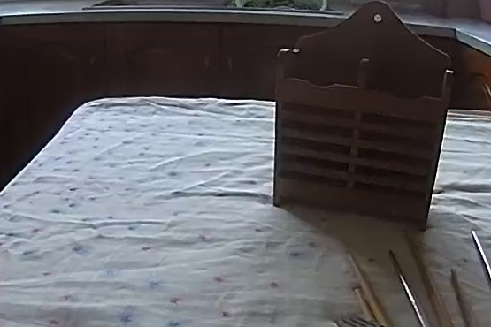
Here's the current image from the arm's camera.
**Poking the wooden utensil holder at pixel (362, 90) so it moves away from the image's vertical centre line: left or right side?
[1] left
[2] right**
[1] left

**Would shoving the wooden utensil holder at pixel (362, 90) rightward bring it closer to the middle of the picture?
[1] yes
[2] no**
[2] no

